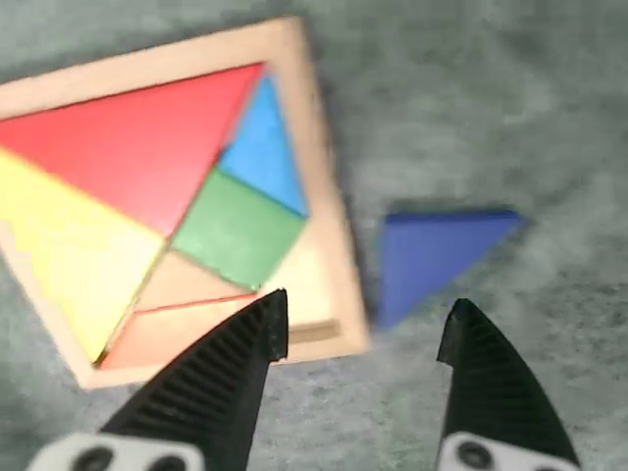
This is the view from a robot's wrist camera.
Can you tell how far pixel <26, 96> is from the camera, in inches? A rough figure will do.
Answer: 5 inches
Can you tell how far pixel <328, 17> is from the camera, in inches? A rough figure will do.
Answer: 5 inches
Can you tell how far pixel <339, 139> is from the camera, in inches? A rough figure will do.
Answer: 6 inches
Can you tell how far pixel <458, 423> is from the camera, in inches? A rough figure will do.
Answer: 3 inches
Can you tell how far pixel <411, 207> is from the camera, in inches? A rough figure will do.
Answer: 6 inches
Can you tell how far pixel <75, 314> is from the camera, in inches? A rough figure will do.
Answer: 7 inches
